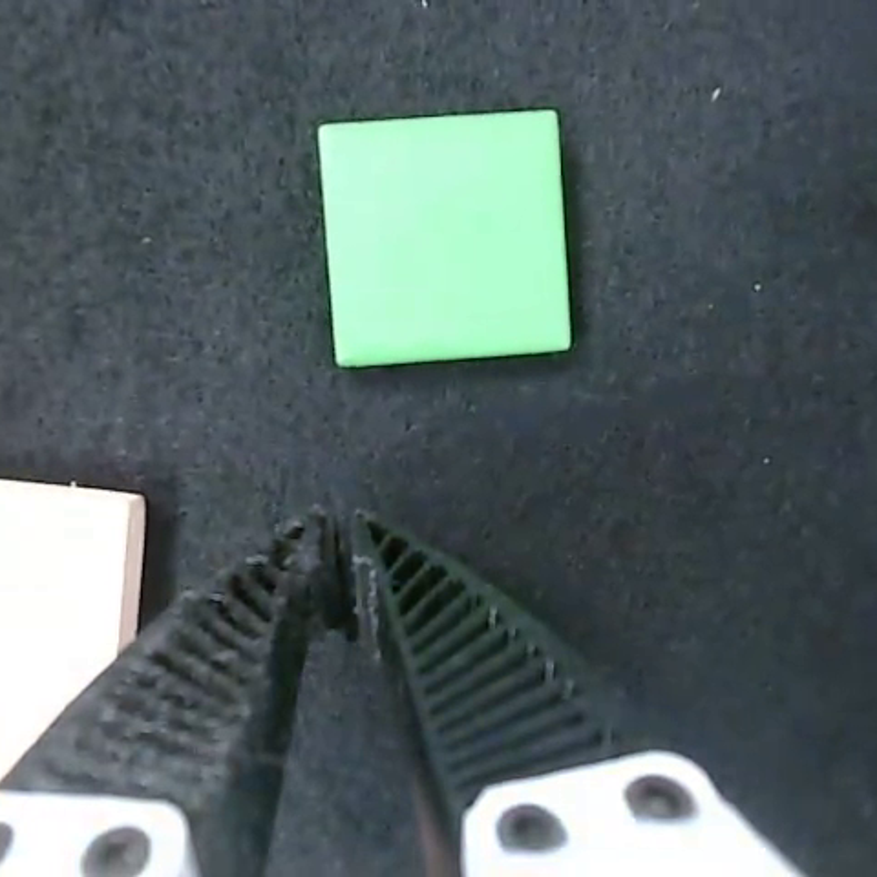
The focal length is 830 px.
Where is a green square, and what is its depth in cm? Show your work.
Pixel: (448, 234)
Endpoints: (437, 117), (453, 359)
Span in pixels = √((453 − 437)² + (359 − 117)²) = 243 px
Actual span ≈ 3.6 cm
Distance = focal length × actual span / span in pixels = 830 × 3.6 / 243 = 12.3 cm
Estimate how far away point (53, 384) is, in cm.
13.4
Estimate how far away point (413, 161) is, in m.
0.125
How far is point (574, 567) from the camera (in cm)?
13.6
